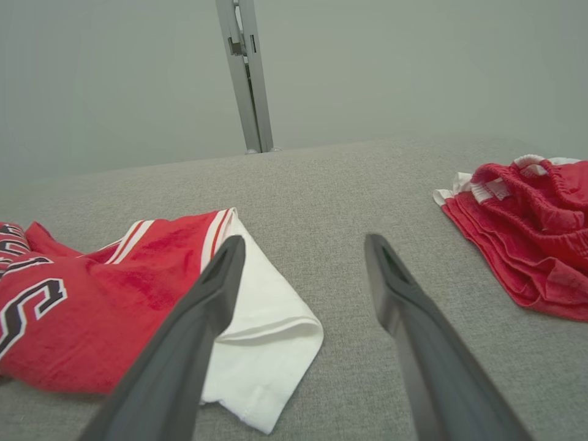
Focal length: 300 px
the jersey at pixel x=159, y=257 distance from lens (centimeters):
24.4
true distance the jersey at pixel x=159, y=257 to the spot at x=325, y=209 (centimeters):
15.9
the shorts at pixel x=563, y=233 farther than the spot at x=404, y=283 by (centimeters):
11.3
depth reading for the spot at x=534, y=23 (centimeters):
65.9
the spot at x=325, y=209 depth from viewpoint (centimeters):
30.6
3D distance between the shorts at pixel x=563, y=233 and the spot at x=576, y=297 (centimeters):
4.2
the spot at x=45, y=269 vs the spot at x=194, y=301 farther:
spot at x=45, y=269
